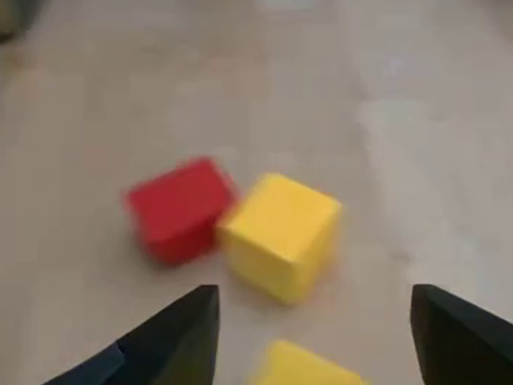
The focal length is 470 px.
Input: Nudge the yellow cube near (280, 235) a little rightward in the picture: are the red cube near (179, 208) and the yellow cube near (280, 235) then closer together or further apart?
a: closer together b: further apart
Output: b
Input: Compared with panning left, does panning the camera right carry less or more chance of the red cube near (179, 208) blocking the middle of the view?
a: more b: less
Output: b
